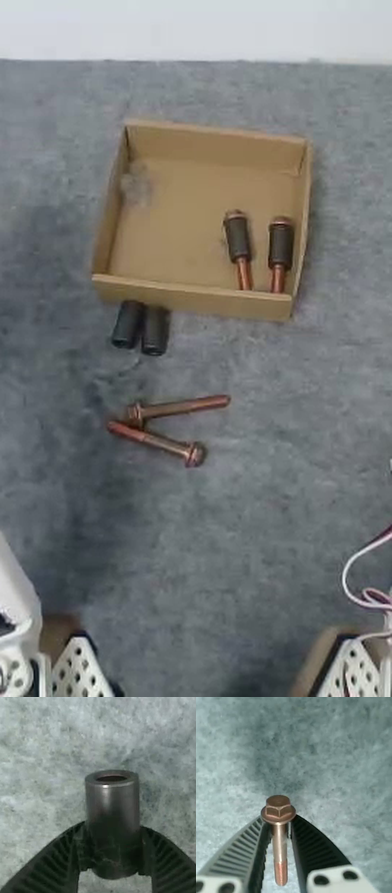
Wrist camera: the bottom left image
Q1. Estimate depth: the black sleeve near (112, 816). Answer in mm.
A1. 105

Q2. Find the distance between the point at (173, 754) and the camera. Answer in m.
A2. 0.121

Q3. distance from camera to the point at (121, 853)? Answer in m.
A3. 0.109

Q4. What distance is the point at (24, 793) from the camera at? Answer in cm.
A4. 12.7

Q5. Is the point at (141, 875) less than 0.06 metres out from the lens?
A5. No.

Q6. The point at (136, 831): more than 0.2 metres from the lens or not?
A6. No.

